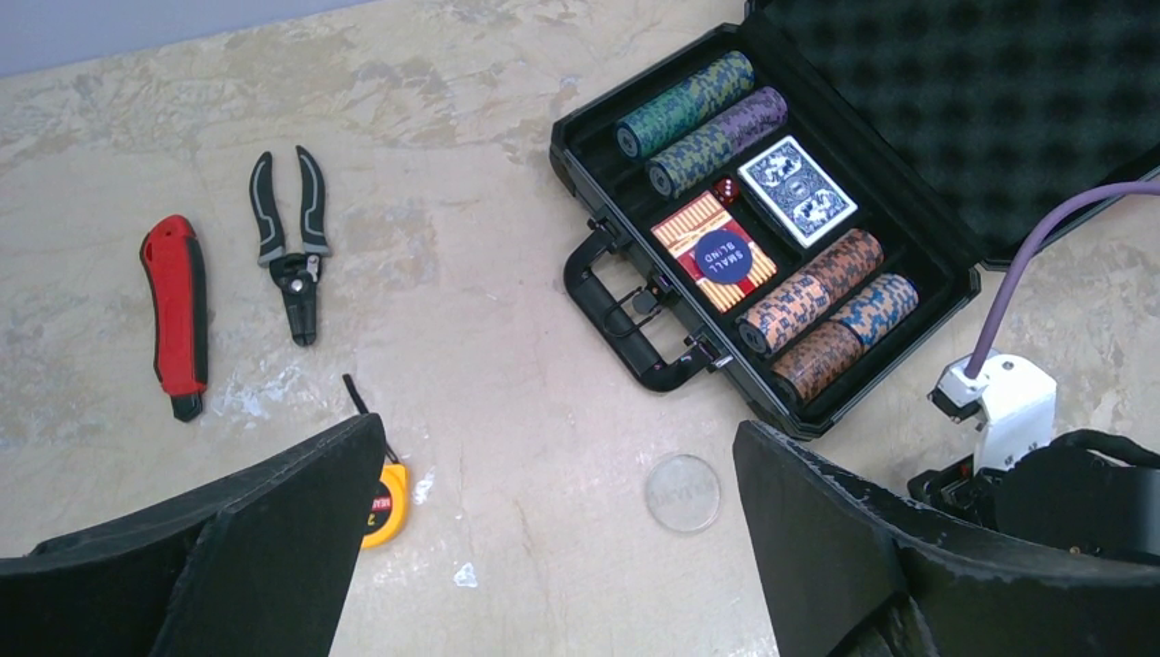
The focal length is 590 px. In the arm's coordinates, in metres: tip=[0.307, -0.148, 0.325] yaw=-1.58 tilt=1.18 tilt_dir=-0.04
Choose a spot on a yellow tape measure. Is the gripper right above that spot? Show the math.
Yellow tape measure: at (393, 516)
Going straight down, the gripper lands at: (542, 501)
Offset right in the picture ≈ -0.105 m
Offset up in the picture ≈ -0.012 m
Picture right, in the arm's axes = (cos(yaw), sin(yaw)) = (cos(-1.58), sin(-1.58)) = (-0.009, -1.000)
Picture up, in the arm's axes = (-sin(yaw), cos(yaw)) = (1.000, -0.009)
Move = offset right × picture right + offset up × picture up = -0.105 × (-0.009, -1.000) + (-0.012) × (1.000, -0.009) = (-0.011, 0.105) m
New position = tip + move = (0.307, -0.148) + (-0.011, 0.105) = (0.296, -0.043) m
Distance to move = √((-0.011)² + 0.105²) = 0.106 m
Lined up (within 0.02 m)? 0.106 ≥ 0.02, so no
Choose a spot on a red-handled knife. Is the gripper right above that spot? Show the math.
Red-handled knife: at (171, 249)
Going straight down, the gripper lands at: (542, 501)
Offset right in the picture ≈ -0.292 m
Offset up in the picture ≈ 0.181 m
Picture right, in the arm's axes = (cos(yaw), sin(yaw)) = (cos(-1.58), sin(-1.58)) = (-0.009, -1.000)
Picture up, in the arm's axes = (-sin(yaw), cos(yaw)) = (1.000, -0.009)
Move = offset right × picture right + offset up × picture up = -0.292 × (-0.009, -1.000) + 0.181 × (1.000, -0.009) = (0.184, 0.290) m
New position = tip + move = (0.307, -0.148) + (0.184, 0.290) = (0.491, 0.142) m
Distance to move = √(0.184² + 0.290²) = 0.343 m
Lined up (within 0.02 m)? 0.343 ≥ 0.02, so no
